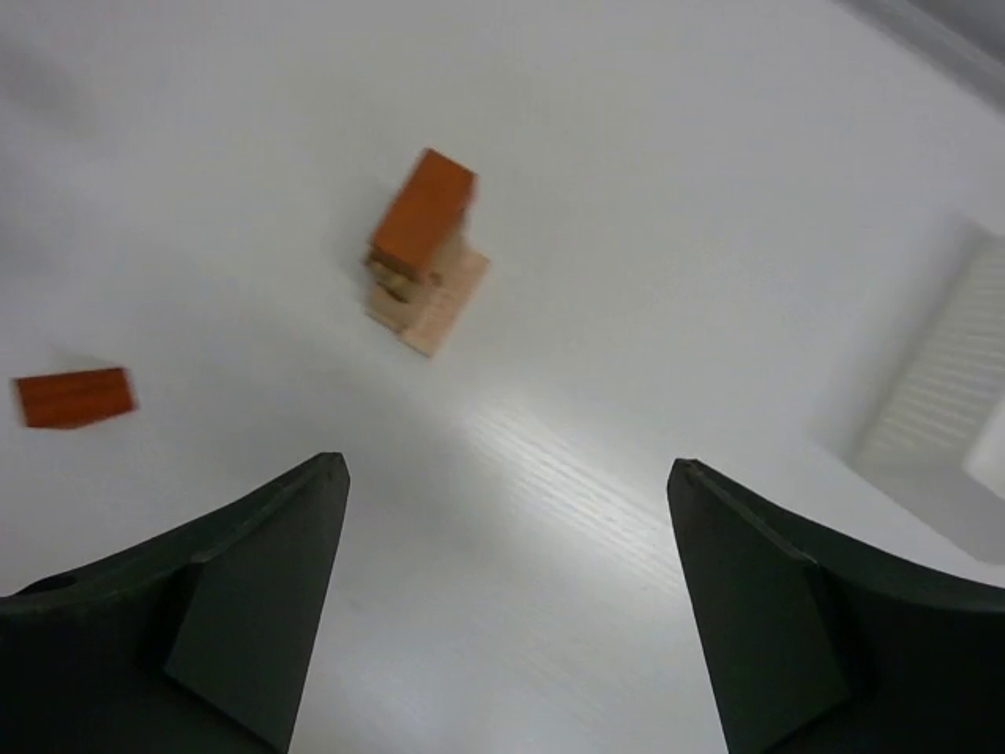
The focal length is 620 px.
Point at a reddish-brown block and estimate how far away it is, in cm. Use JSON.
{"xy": [74, 399], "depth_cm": 36.4}
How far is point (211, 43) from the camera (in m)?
0.418
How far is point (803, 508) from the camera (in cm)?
41.7
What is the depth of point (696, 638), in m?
0.401
